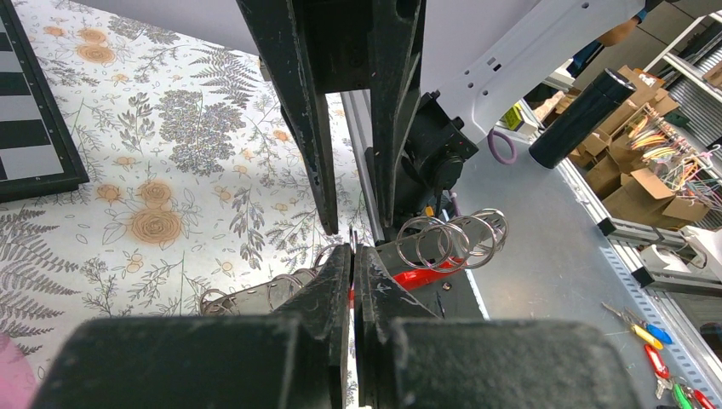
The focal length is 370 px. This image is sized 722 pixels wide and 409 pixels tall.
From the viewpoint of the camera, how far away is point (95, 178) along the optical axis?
0.351 m

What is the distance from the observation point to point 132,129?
0.407 meters

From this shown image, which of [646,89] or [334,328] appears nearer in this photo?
[334,328]

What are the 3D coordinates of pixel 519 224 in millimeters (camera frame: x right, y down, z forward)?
(258, 26, 601)

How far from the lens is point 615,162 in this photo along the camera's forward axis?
2.813 metres

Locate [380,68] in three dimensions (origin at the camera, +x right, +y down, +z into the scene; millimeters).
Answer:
(6, -49, 128)

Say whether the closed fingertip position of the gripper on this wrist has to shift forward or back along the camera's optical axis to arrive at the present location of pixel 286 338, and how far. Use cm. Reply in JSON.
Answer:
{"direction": "back", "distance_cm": 11.5}

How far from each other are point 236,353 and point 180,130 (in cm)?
46.5

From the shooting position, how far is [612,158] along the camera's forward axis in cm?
284.6

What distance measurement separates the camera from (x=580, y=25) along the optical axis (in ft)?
1.098

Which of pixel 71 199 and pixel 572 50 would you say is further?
pixel 572 50

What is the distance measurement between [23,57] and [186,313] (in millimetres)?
332

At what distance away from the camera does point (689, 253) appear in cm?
75.9

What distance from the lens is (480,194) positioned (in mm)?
612

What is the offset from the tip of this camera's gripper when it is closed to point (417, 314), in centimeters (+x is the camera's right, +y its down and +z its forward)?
(1.4, 0.4, -7.1)

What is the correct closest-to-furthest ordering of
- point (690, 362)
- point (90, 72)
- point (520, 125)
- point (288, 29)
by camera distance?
point (288, 29) → point (90, 72) → point (690, 362) → point (520, 125)

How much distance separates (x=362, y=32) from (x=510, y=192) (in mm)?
566

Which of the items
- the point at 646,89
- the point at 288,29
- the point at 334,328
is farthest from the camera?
the point at 646,89

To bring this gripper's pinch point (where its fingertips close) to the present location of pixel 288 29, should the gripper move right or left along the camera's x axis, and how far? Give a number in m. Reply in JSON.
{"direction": "left", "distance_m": 0.023}

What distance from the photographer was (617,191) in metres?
2.627

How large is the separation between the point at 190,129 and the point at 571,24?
1.389 feet

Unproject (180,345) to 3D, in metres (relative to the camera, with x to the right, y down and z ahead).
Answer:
(-0.016, 0.012, 0.032)

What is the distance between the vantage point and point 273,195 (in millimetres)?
428

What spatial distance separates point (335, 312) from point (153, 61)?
0.548 meters

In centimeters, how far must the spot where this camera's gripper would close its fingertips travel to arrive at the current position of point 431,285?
30.2

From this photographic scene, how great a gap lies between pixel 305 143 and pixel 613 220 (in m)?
0.759

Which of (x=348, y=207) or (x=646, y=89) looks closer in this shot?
(x=348, y=207)
